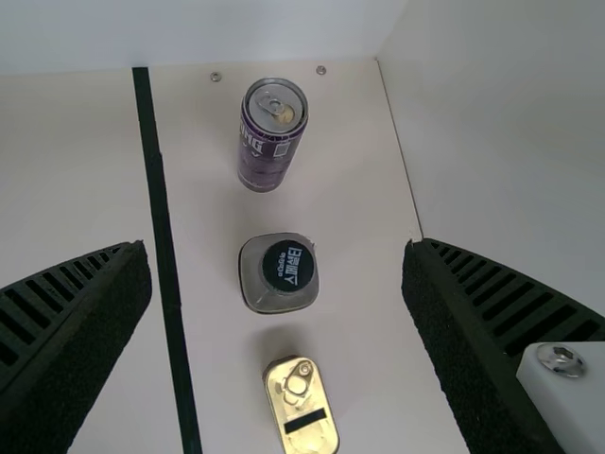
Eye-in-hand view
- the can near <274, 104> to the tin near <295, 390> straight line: 267 millimetres.
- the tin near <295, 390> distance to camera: 362 millimetres.
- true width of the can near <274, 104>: 54 millimetres.
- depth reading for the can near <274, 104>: 310 millimetres.
